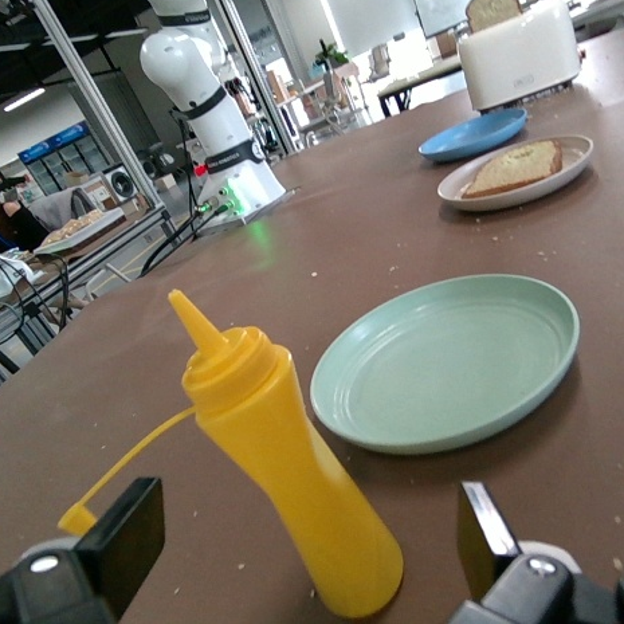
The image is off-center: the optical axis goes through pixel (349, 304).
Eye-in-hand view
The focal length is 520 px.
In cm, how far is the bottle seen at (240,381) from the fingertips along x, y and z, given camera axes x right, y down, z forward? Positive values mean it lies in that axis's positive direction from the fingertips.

-2.8, -3.2, 2.1

